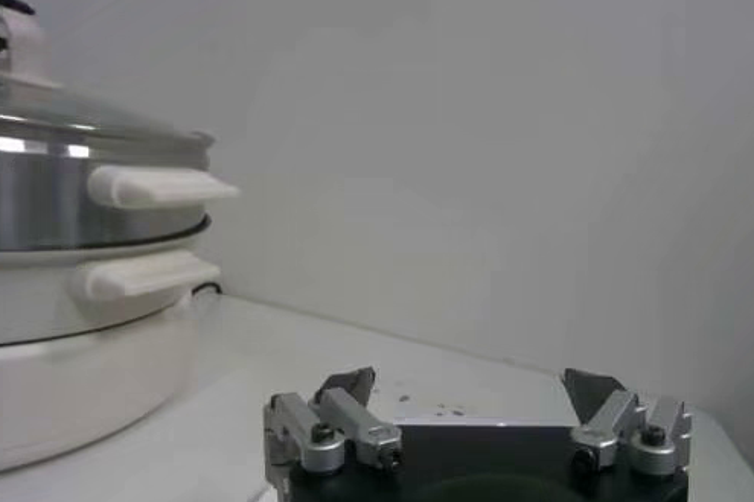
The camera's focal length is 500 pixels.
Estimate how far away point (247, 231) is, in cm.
67.1
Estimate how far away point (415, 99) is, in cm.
59.5
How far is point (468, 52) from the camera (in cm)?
57.3
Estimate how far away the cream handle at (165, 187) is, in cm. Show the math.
Real size ≈ 9.3 cm
Edges: (87, 187), (236, 187)
Apparent size = 236 - 87 = 149 px
Depth = focal length * real size / apparent size = 500 * 9.3 / 149 = 31.2 cm
